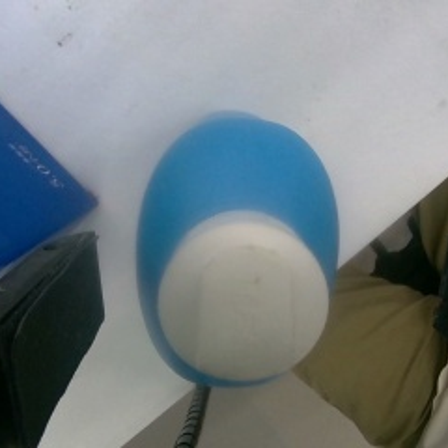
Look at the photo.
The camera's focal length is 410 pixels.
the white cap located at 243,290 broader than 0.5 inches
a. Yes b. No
a. Yes

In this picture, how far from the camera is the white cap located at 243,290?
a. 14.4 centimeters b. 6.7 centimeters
b. 6.7 centimeters

